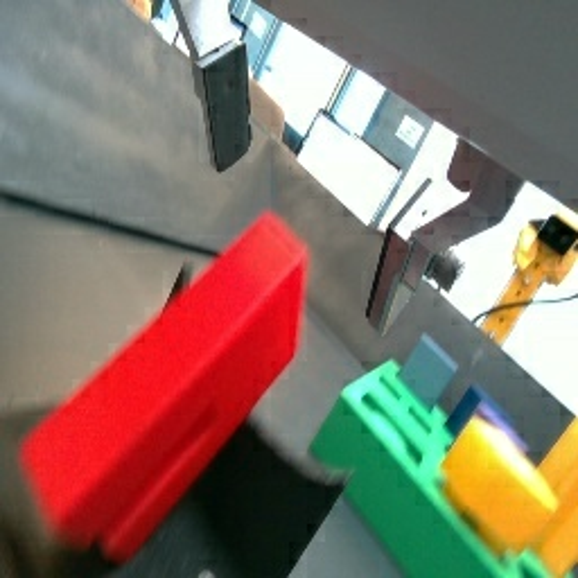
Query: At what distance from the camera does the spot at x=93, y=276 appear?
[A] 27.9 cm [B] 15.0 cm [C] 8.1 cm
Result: A
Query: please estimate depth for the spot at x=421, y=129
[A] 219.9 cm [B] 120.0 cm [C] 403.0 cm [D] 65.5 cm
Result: C
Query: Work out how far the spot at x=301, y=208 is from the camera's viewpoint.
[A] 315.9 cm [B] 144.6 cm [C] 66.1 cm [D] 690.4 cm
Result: C
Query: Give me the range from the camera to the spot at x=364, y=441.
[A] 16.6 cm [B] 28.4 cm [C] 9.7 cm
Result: B
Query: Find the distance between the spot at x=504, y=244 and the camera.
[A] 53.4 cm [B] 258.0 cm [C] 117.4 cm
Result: B
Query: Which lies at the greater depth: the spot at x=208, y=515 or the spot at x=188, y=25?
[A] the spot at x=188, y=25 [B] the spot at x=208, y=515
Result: B
